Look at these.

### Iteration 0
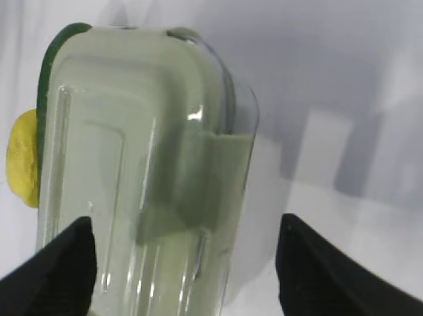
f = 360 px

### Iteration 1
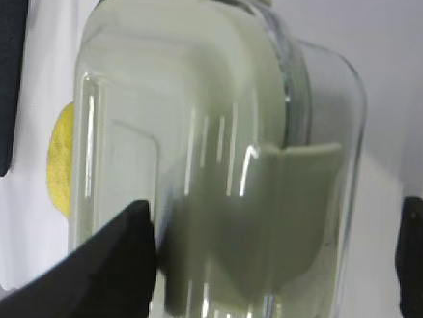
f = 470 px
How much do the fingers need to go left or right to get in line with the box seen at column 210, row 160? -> left by 1.4 centimeters
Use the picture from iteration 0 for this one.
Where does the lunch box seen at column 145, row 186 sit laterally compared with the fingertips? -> left by 1.3 centimeters
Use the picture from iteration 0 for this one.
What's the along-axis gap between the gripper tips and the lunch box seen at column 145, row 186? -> 1.5 centimeters
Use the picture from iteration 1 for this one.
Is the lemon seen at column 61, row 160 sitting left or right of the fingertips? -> left
